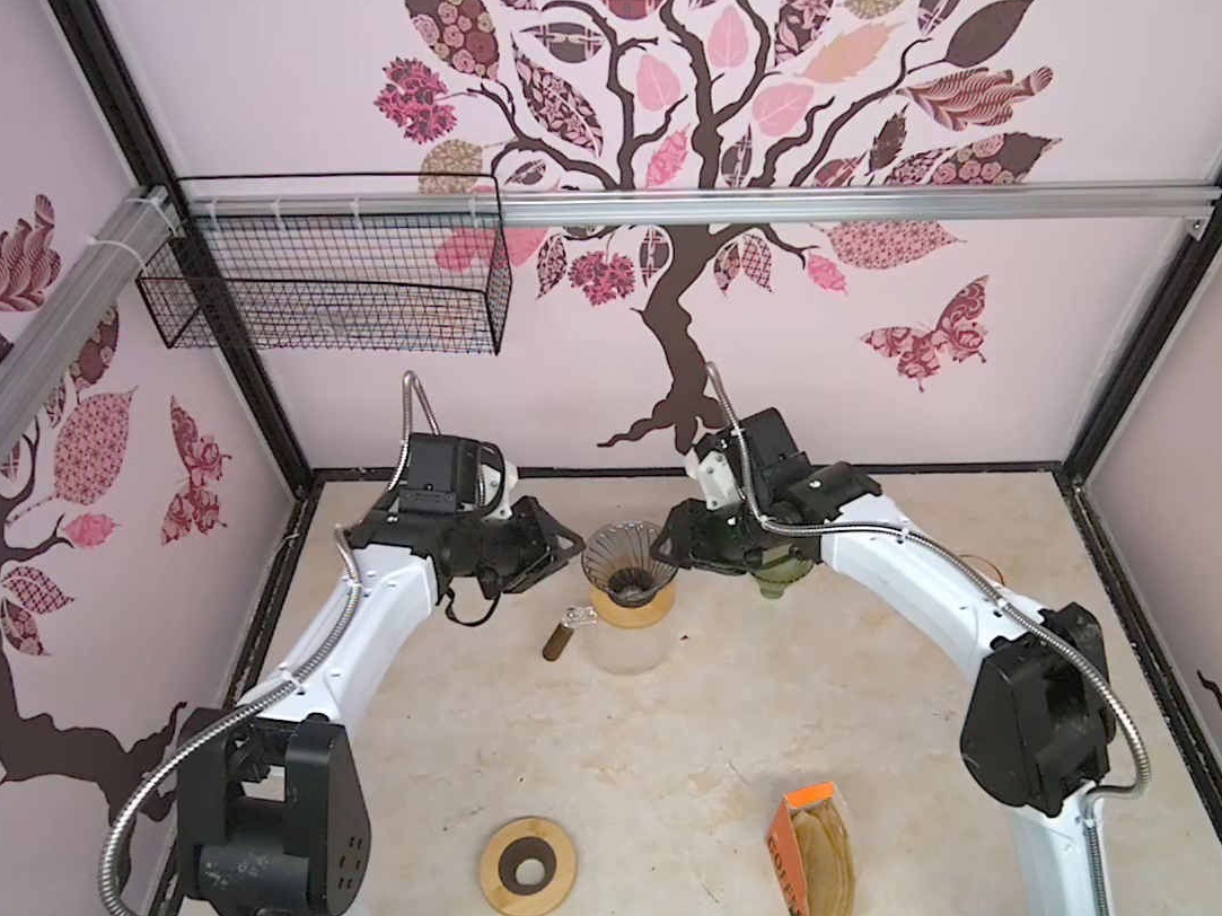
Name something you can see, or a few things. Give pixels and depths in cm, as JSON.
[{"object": "black wire basket", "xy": [399, 287], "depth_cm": 81.2}]
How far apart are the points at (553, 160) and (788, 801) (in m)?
0.73
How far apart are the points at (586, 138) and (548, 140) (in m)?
0.04
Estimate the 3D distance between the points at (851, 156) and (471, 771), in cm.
82.4
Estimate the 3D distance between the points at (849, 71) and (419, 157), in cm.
47.2
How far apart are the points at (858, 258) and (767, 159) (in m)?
0.18
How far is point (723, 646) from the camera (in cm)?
104.0
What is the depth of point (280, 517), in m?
1.23
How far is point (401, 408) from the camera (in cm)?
70.9
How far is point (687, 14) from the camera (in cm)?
80.7
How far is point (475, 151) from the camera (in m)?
0.91
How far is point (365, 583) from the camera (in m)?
0.58
